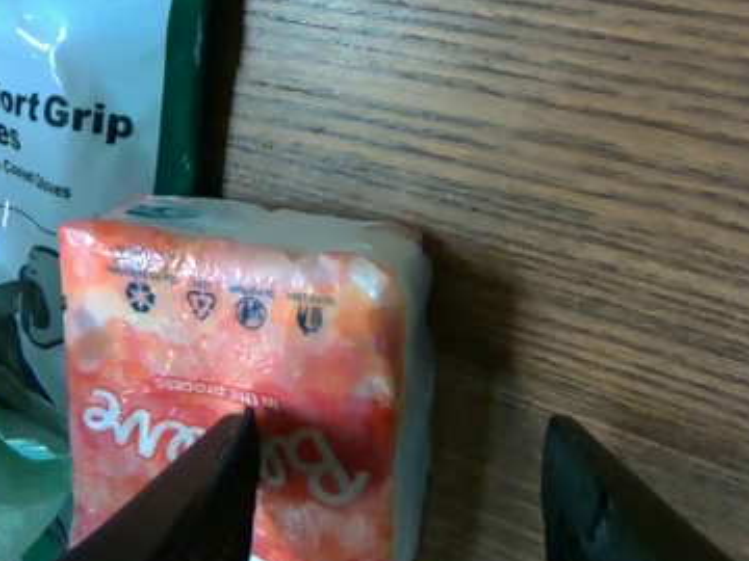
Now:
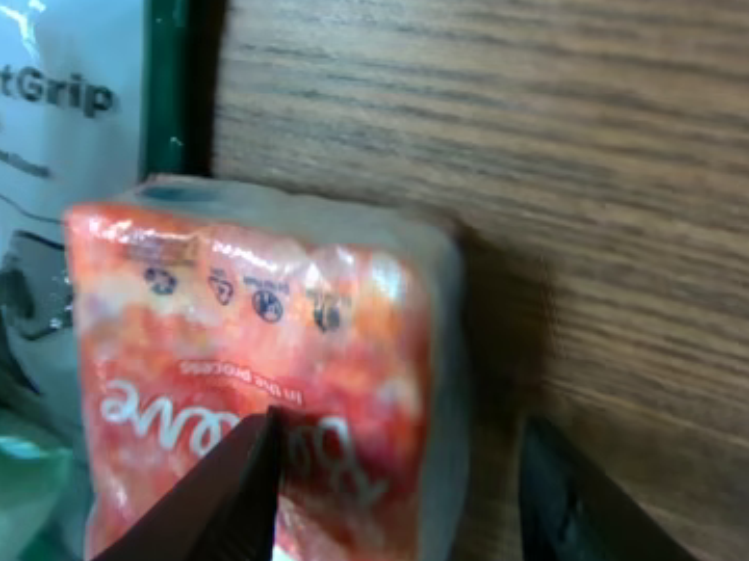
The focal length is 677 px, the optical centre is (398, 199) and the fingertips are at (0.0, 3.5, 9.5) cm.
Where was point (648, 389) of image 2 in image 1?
[617, 411]
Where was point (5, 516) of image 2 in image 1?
[16, 514]
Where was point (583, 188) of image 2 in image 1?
[564, 227]
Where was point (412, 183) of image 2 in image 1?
[410, 216]
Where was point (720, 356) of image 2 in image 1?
[683, 383]
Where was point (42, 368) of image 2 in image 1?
[52, 375]
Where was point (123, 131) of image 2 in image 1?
[141, 157]
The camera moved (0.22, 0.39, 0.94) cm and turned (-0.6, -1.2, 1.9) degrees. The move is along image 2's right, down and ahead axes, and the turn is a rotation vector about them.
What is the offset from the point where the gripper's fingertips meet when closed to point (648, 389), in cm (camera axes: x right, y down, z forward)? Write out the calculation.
Match in image 1: (617, 411)
Lens distortion: small
With the camera's turn undone = (617, 411) rotated by (0.6, 1.2, -1.9) degrees = (639, 397)
Shift in x = 639 - 648 = -9 px, too small to triangulate
Depth ~ 9.5 cm
Right of the camera = (x - centre x) * depth / focal length = (648 - 398) * 9.5 / 677 = 3.5 cm
Down from the camera = (y - centre y) * depth / focal length = (389 - 199) * 9.5 / 677 = 2.7 cm
Offset = (right, down, depth) - fingertips = (3.5, 2.7, 9.5) - (0.0, 3.5, 9.5) = (3.5, -0.8, 0.0) cm
Between the fingers? maybe
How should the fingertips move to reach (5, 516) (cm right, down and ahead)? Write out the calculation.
Match in image 1: (16, 514)
Lens distortion: small
With the camera's turn undone = (16, 514) rotated by (0.6, 1.2, -1.9) degrees = (47, 514)
Shift in x = 47 - 5 = 42 px
Pixels from centre = 47 - 398 = -351 px
Depth = (focal length * move right - pixels from centre * move ahead) / shift = (677 * 0.22 - (-351) * 0.94) / 42 = (148.94 - (-329.94)) / 42 = 478.88 / 42 = 11.4 cm
Right of the camera = (x - centre x) * depth / focal length = (5 - 398) * 11.4 / 677 = -6.6 cm
Down from the camera = (y - centre y) * depth / focal length = (516 - 199) * 11.4 / 677 = 5.3 cm
Offset = (right, down, depth) - fingertips = (-6.6, 5.3, 11.4) - (0.0, 3.5, 9.5) = (-6.6, 1.8, 1.9) cm
Between the fingers? no
